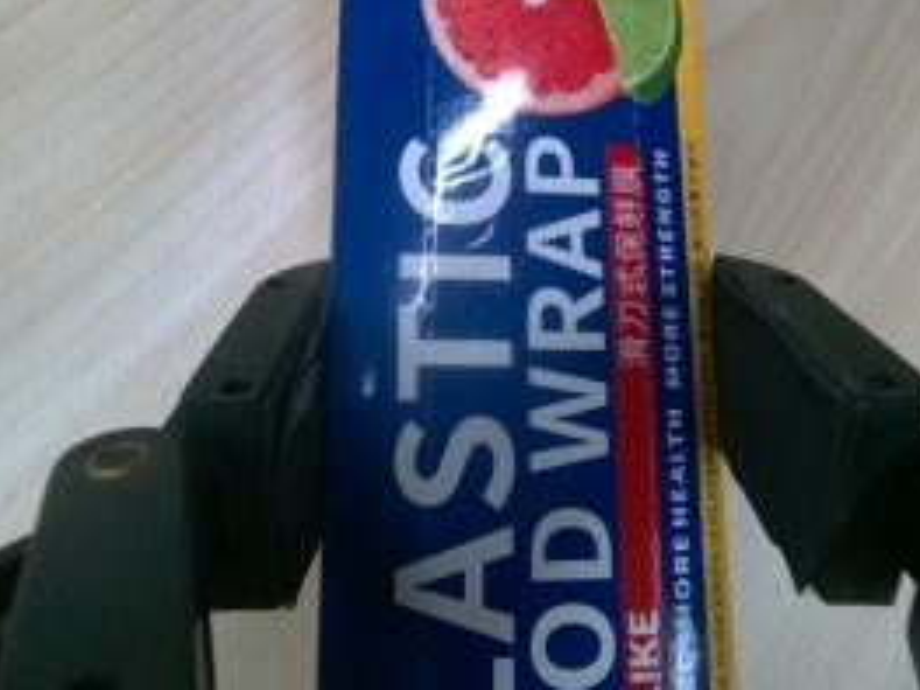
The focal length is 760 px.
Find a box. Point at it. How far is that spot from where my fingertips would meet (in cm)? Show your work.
Where the fingertips would meet: pixel (520, 313), depth ~ 11.2 cm
Box: pixel (526, 541), depth ~ 7.9 cm
Ahead = object depth - fingertip depth = 7.9 - 11.2 = -3.3 cm
Right of the fingertips ~ -0.2 cm
Down from the fingertips ~ 2.2 cm
Total distance = sqrt(ahead**2 + right**2 + down**2) = sqrt((-3.3)**2 + (-0.2)**2 + 2.2**2) = 4.0 cm
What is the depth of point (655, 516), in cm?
8.1
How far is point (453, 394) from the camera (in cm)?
8.2
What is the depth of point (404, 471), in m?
0.081
